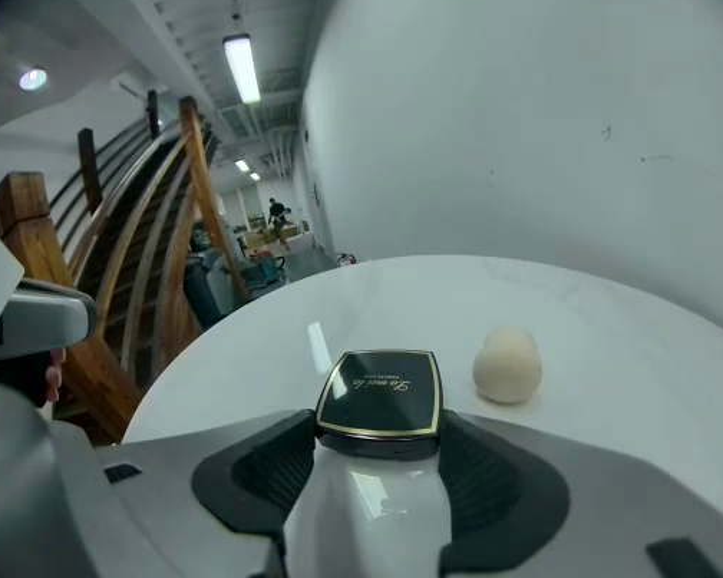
In this picture, how far from the camera is the spot at x=377, y=205? No need to be exact. 110 cm
Please estimate how far the spot at x=400, y=287 lies from the case at x=379, y=396. No need to be exact. 21 cm
What distance is the case at x=379, y=396 from the camera at? No need to be exact. 10 cm
Okay, the spot at x=418, y=271 versus the pale ball at x=507, y=365: which one's closer to the camera? The pale ball at x=507, y=365
the spot at x=332, y=300 or the spot at x=409, y=165 nearer to camera The spot at x=332, y=300
